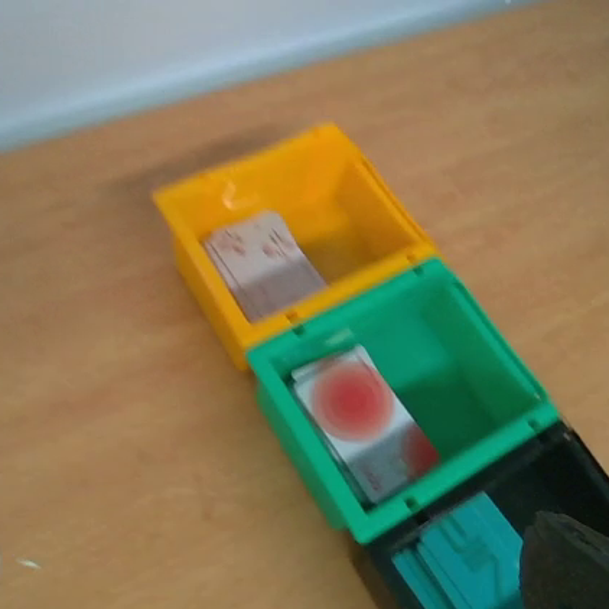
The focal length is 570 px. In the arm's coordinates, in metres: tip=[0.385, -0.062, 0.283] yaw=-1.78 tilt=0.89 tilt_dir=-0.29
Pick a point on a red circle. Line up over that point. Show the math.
Red circle: pixel (351, 397)
Where the gripper would land: (211, 584)
Gap right in the picture: about 0.083 m
Gap up in the picture: about 0.110 m
Picture right, in the arm's axes = (cos(yaw), sin(yaw)) = (cos(-1.78), sin(-1.78)) = (-0.208, -0.978)
Picture up, in the arm's axes = (-sin(yaw), cos(yaw)) = (0.978, -0.208)
Move = gap right * picture right + gap up * picture up = 0.083 * (-0.208, -0.978) + 0.110 * (0.978, -0.208) = (0.090, -0.104) m
Goal = tip + move = (0.385, -0.062) + (0.090, -0.104) = (0.475, -0.166) m
Distance to move = sqrt(0.090^2 + (-0.104)^2) = 0.138 m
Lined up before the move (within 0.02 m)? 0.138 >= 0.02, so no
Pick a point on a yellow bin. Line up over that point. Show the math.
Yellow bin: pixel (316, 179)
Where the gripper would land: (211, 584)
Gap right in the picture: about 0.066 m
Gap up in the picture: about 0.284 m
Picture right, in the arm's axes = (cos(yaw), sin(yaw)) = (cos(-1.78), sin(-1.78)) = (-0.208, -0.978)
Picture up, in the arm's axes = (-sin(yaw), cos(yaw)) = (0.978, -0.208)
Move = gap right * picture right + gap up * picture up = 0.066 * (-0.208, -0.978) + 0.284 * (0.978, -0.208) = (0.264, -0.124) m
Goal = tip + move = (0.385, -0.062) + (0.264, -0.124) = (0.649, -0.186) m
Distance to move = sqrt(0.264^2 + (-0.124)^2) = 0.292 m
Lined up before the move (within 0.02 m)? 0.292 >= 0.02, so no
